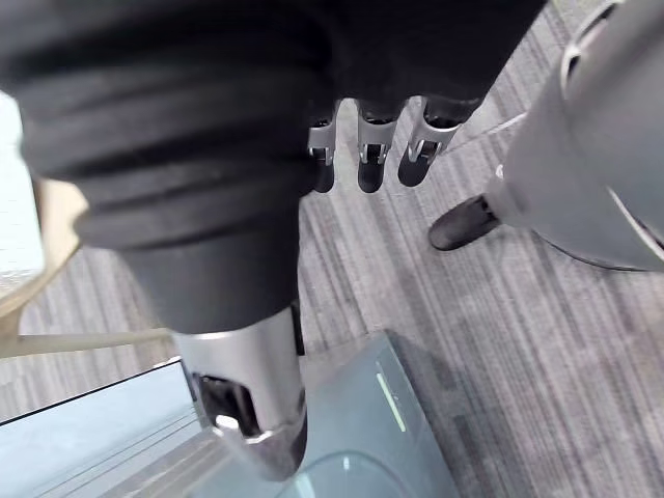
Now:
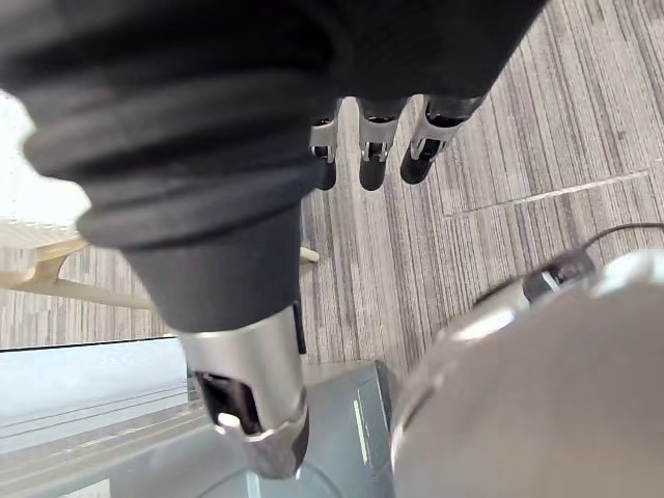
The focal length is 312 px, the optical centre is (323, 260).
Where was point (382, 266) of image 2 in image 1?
[367, 233]
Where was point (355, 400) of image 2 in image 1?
[378, 374]
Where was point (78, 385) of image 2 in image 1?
[75, 443]
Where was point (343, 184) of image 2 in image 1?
hidden
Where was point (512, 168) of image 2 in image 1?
hidden
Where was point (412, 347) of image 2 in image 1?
[418, 307]
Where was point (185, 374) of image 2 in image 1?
[189, 398]
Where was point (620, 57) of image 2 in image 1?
out of view
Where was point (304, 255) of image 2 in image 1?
hidden
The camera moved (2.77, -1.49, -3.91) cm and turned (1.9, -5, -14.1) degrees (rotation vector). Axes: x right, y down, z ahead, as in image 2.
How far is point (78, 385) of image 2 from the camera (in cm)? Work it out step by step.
Match in image 1: (75, 443)
Lens distortion: small
Corrected for the turn = (75, 443) rotated by (-1.9, 5, 14.1) degrees = (78, 384)
Disparity in y = 384 - 385 = -1 px, too small to triangulate
Depth by eye ≈ 63.4 cm
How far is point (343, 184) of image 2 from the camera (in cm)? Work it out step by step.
Match in image 1: hidden, so can't triangulate
Depth by eye ≈ 72.7 cm
